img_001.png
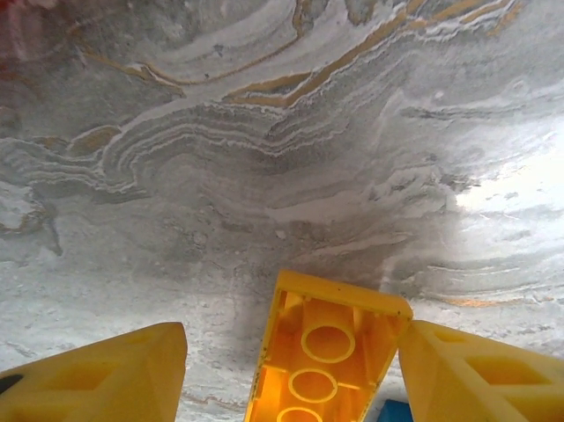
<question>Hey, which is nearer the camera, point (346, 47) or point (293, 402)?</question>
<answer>Point (346, 47) is the nearer one.</answer>
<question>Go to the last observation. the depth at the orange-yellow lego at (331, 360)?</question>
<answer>It's 0.088m away.</answer>
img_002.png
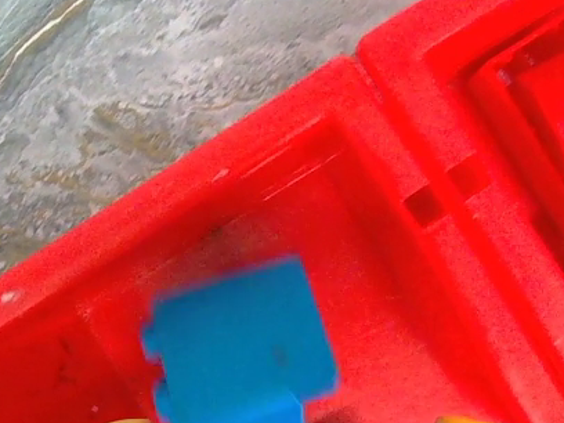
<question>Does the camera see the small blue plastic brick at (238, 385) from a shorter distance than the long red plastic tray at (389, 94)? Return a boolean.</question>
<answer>False</answer>
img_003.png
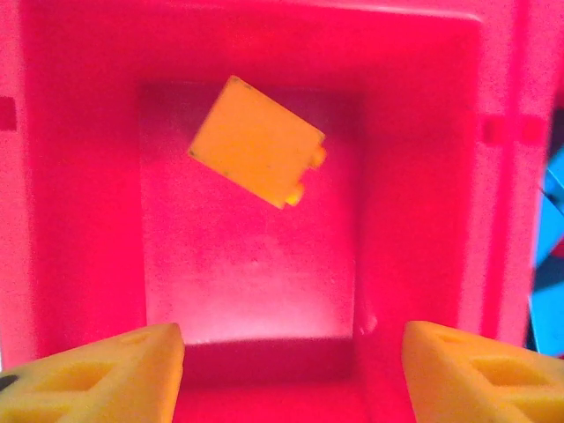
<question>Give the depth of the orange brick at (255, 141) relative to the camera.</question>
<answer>0.122m from the camera.</answer>
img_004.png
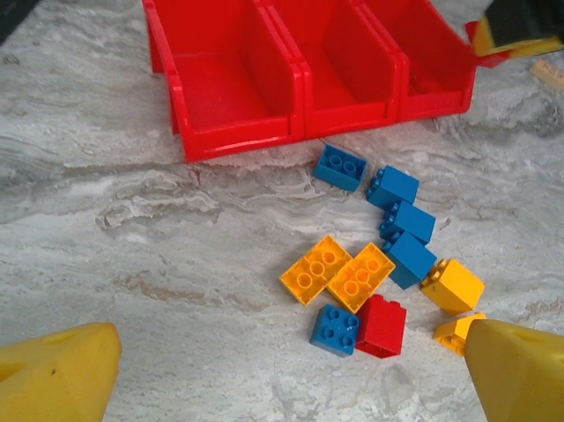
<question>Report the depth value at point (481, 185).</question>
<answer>The depth is 0.424m.</answer>
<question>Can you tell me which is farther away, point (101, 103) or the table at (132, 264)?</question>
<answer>The more distant is point (101, 103).</answer>
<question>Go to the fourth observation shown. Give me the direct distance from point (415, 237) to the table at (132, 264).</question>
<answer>Approximately 0.253m.</answer>
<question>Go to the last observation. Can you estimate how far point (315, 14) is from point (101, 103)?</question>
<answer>My estimate is 0.273m.</answer>
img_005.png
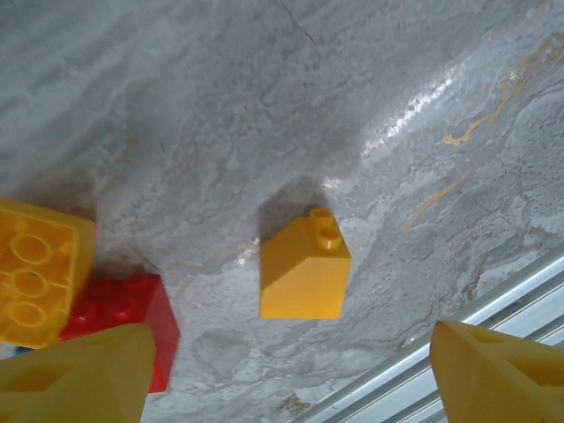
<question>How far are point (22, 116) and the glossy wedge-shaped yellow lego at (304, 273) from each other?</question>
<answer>Roughly 0.115m in a straight line.</answer>
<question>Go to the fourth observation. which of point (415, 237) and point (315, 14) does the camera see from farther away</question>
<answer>Point (315, 14), it's more distant.</answer>
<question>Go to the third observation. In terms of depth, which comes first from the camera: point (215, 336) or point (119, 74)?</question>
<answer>The closer one is point (119, 74).</answer>
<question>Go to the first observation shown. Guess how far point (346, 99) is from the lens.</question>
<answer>Approximately 0.081m.</answer>
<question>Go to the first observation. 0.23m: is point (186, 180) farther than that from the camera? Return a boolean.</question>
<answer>False</answer>
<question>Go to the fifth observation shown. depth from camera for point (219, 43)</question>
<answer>0.116m.</answer>
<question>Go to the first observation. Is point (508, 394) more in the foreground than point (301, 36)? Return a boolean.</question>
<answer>True</answer>
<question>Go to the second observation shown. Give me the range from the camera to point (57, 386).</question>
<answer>About 0.150m from the camera.</answer>
